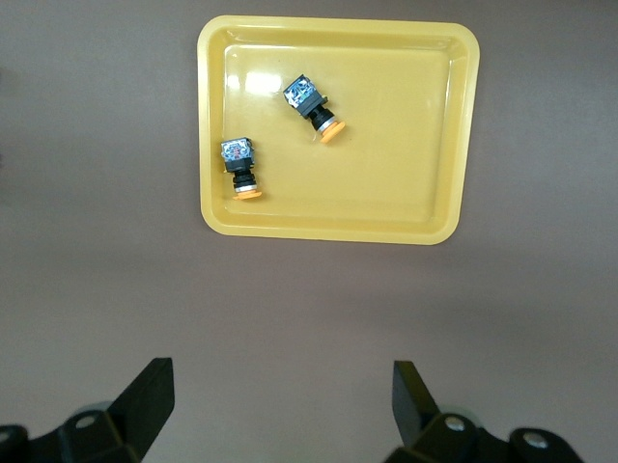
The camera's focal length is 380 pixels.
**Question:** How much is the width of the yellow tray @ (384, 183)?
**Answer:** 335 millimetres.

